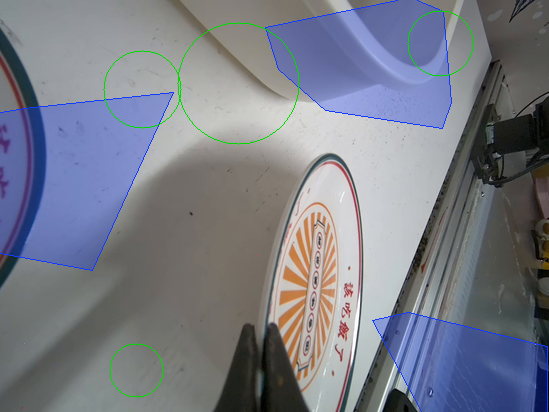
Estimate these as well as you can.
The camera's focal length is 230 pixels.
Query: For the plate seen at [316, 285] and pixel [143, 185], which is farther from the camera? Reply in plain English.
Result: The plate seen at [316, 285] lies farther out.
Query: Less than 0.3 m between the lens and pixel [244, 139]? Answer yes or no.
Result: Yes.
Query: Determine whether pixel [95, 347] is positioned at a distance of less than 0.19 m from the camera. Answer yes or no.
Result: Yes.
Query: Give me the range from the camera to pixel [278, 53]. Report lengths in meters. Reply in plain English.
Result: Pixel [278, 53] sits about 0.125 m away.
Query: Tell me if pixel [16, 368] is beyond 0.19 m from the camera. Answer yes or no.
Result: No.
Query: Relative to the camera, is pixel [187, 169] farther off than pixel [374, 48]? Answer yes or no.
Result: Yes.
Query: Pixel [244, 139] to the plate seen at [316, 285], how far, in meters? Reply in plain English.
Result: Roughly 0.112 m.
